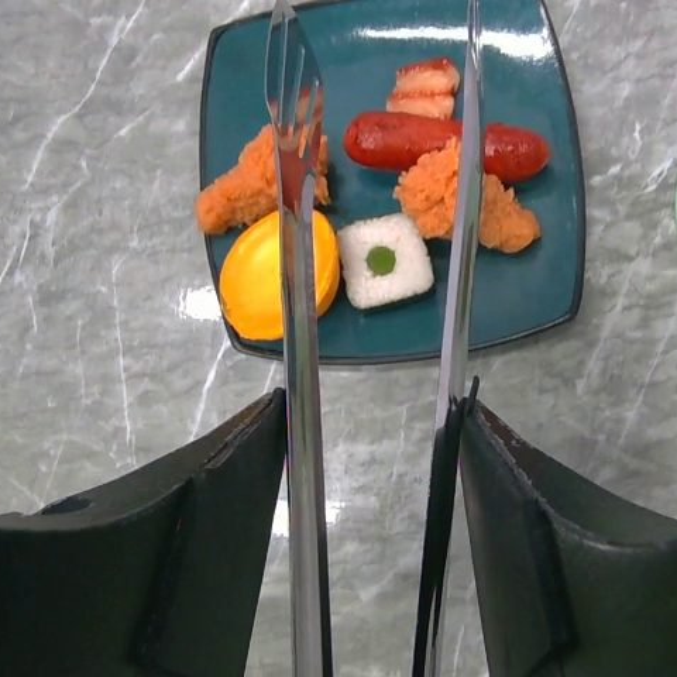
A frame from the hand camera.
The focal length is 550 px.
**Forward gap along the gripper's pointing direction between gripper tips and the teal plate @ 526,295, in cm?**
10.5

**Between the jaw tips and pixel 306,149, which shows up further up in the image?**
pixel 306,149

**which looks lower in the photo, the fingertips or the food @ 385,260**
the fingertips

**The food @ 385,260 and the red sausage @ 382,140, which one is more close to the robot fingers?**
food

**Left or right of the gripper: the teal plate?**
right

